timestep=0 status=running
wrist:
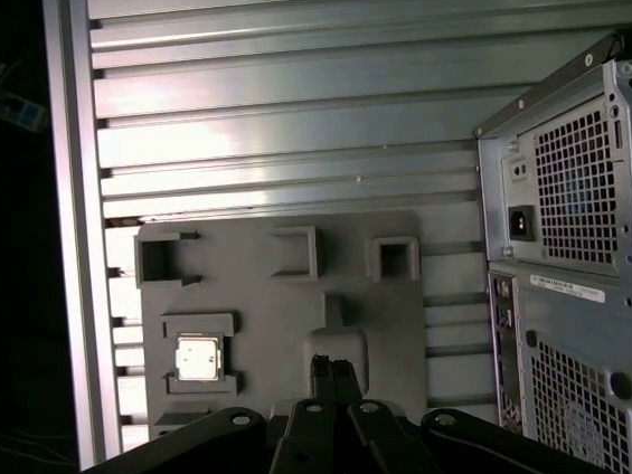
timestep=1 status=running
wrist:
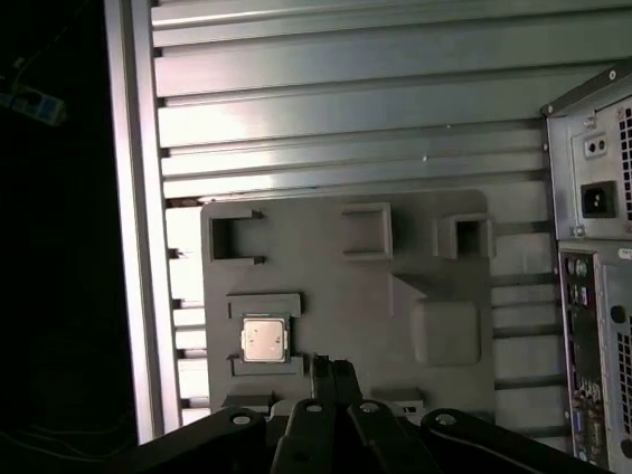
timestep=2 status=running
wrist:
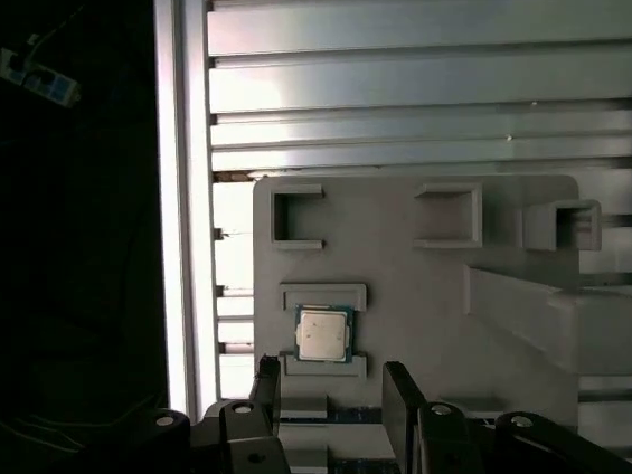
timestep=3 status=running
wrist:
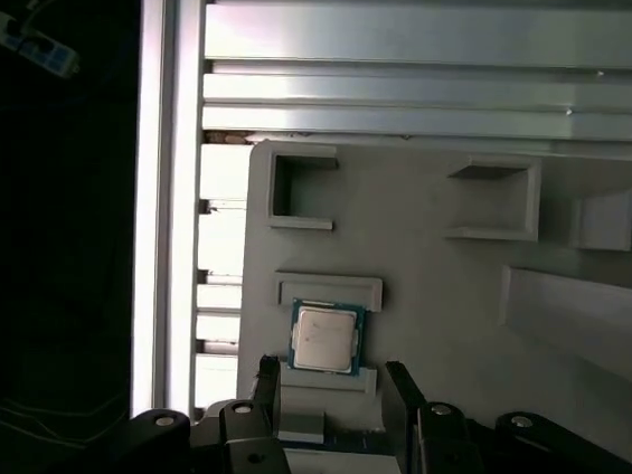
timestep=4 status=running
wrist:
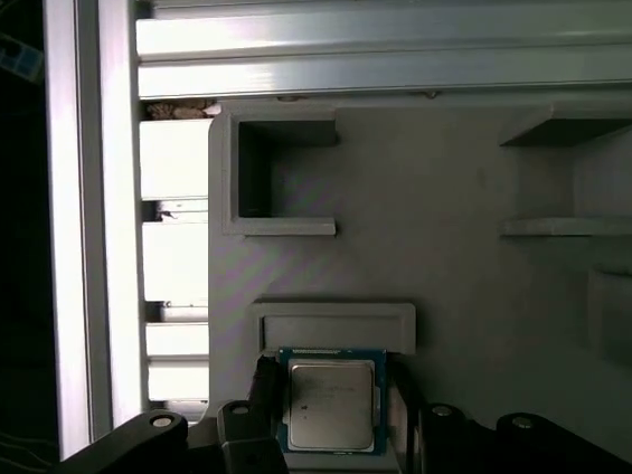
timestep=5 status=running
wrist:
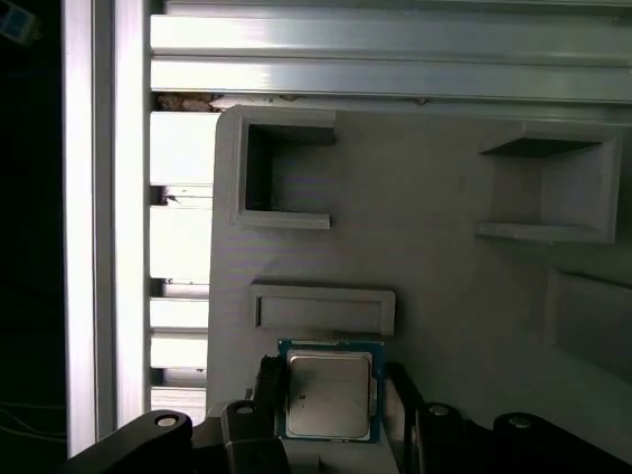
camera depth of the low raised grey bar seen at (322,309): 6.9 inches
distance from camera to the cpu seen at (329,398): 6.1 inches
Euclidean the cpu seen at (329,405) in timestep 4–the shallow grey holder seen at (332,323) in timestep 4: 1.1 inches
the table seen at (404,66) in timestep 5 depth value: 7.3 inches
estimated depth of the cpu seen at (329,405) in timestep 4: 6.0 inches
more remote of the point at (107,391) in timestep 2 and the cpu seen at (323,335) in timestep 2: the point at (107,391) in timestep 2
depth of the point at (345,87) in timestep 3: 9.8 inches
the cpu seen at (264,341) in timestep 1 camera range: 12.9 inches
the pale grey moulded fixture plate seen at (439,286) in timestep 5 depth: 7.3 inches
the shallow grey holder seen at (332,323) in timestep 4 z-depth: 6.1 inches
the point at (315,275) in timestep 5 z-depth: 7.2 inches
